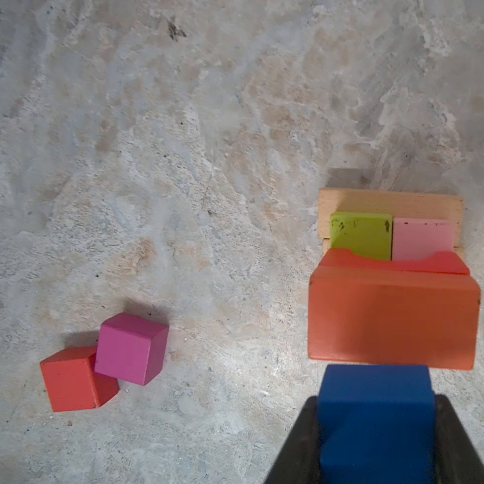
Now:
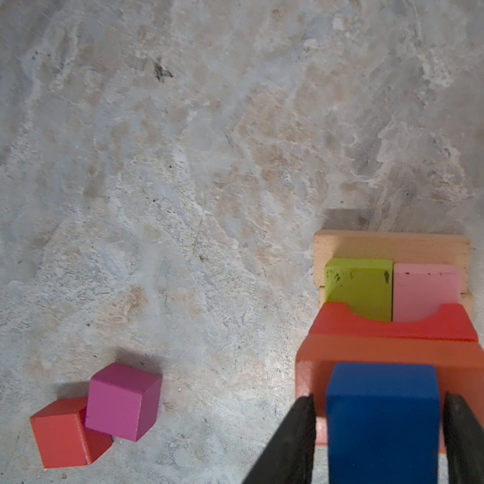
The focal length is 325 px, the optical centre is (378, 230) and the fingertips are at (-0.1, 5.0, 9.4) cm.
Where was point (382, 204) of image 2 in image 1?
[383, 164]
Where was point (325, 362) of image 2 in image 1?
[336, 283]
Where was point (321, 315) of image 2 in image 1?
[326, 258]
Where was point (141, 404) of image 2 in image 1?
[150, 350]
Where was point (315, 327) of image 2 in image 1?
[324, 262]
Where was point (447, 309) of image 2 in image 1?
[442, 254]
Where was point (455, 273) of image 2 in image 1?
[450, 225]
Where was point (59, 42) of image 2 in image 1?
out of view
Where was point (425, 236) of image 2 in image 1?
[422, 195]
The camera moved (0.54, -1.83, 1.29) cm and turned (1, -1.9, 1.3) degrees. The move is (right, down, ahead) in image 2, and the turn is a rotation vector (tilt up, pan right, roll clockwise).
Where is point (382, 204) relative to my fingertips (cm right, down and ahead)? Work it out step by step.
Match in image 1: (383, 164)
Lens distortion: small, but non-square pixels can throw off triangulation
Depth ≈ 16.7 cm
Right of the camera = (x - centre x) · depth / focal length = (382 - 378) · 16.7 / 325 = 0.2 cm
Down from the camera = (y - centre y) · depth / focal length = (204 - 230) · 16.7 / 325 = -1.3 cm
From the fingertips = (right, down, depth) - fingertips = (0.2, -1.3, 16.7) - (-0.1, 5.0, 9.4) = (0.3, -6.3, 7.3) cm
Is that point where the fingertips would close? no
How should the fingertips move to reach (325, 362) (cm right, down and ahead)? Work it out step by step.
Match in image 1: (336, 283)
Lens distortion: small, but non-square pixels can throw off triangulation
Depth ≈ 10.0 cm
Right of the camera ≈ -1.6 cm
Down from the camera ≈ 3.8 cm
From the fingertips = (right, down, depth) - fingertips = (-1.6, 3.8, 10.0) - (-0.1, 5.0, 9.4) = (-1.5, -1.2, 0.6) cm
Is that point where the fingertips would close? maybe
